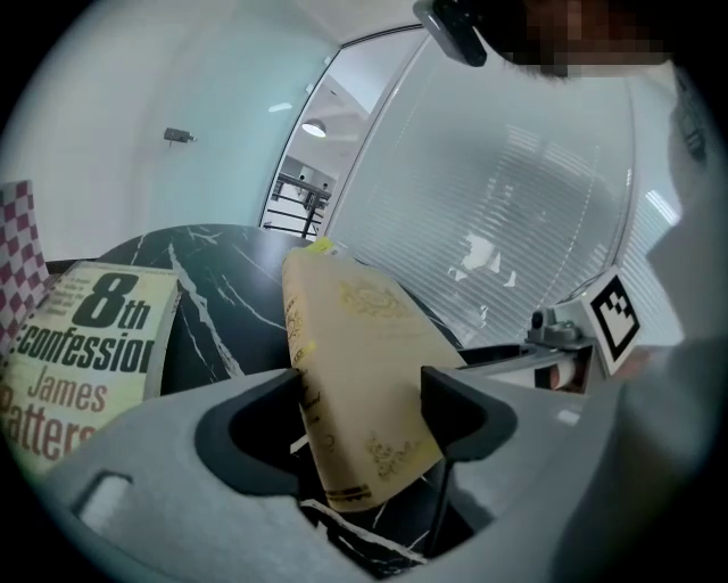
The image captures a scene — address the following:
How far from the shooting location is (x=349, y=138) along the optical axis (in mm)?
3222

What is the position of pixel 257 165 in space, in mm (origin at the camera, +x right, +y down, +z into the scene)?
(-836, -969, 1055)

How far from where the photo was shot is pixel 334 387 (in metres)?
0.080

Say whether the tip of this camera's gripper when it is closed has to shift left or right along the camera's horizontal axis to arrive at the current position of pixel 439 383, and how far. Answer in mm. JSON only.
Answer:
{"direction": "right", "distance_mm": 27}

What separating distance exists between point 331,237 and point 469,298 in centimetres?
66.7

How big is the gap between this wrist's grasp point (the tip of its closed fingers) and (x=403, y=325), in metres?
0.043

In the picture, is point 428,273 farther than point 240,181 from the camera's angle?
No

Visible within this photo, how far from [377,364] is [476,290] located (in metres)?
0.530

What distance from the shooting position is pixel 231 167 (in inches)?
36.07

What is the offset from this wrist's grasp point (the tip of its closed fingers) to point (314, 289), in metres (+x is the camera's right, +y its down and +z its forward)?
(-0.044, -0.052, 0.014)

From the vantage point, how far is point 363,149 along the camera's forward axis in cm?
68.3

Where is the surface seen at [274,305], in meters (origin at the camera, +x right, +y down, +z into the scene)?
(-0.137, 0.027, 0.246)

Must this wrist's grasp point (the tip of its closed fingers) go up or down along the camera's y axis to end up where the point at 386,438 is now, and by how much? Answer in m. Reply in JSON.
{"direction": "down", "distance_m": 0.017}

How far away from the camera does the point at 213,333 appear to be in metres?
0.156

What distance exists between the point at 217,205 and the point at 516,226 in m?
1.741

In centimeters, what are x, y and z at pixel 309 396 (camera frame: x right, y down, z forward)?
(-2.8, 5.6, 7.8)

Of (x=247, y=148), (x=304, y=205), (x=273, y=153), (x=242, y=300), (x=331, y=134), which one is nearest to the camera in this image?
(x=242, y=300)

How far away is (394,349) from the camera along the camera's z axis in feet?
0.376

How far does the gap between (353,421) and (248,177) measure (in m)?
1.630

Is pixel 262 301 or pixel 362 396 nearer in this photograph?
pixel 362 396

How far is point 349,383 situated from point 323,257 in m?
0.115

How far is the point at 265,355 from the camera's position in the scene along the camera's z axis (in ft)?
0.557

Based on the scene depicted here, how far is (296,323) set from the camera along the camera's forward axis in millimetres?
106

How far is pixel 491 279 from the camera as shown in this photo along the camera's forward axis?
1.525 feet

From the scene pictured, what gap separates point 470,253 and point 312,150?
15.305ft

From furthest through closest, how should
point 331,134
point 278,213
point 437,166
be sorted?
point 331,134 → point 278,213 → point 437,166

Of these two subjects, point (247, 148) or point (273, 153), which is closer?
point (247, 148)
